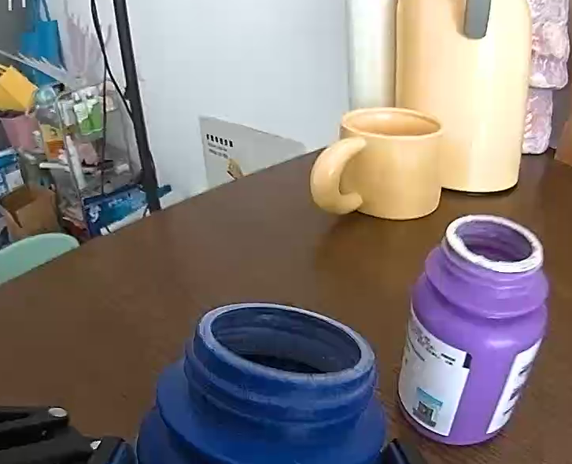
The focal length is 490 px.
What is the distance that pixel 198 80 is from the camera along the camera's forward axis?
1.235 metres

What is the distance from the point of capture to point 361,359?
10.0 centimetres

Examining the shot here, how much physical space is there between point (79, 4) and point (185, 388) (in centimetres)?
197.3

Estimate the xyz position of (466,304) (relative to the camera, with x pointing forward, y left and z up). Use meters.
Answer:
(0.175, -0.069, -0.026)

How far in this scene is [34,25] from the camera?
193.5 centimetres

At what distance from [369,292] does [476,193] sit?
20.8 centimetres

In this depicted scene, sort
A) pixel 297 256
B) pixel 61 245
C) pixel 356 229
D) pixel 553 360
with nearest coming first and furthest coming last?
pixel 553 360
pixel 297 256
pixel 356 229
pixel 61 245

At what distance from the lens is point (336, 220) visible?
40.6cm

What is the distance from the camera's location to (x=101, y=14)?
150.8cm

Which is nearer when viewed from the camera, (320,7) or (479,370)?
(479,370)

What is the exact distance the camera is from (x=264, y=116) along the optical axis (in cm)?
108.3

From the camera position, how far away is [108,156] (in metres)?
1.756

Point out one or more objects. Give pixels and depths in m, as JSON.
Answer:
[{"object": "yellow mug", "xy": [385, 165], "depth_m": 0.381}, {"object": "purple bottle", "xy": [479, 350], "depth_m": 0.176}, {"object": "blue bottle", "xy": [259, 452], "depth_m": 0.086}]

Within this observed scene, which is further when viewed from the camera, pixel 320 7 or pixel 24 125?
pixel 24 125

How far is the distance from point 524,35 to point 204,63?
3.091ft

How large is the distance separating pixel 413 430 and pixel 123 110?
5.282 feet

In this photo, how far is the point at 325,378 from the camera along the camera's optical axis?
3.54 inches

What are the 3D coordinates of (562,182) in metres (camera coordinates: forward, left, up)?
(0.490, -0.316, 0.069)
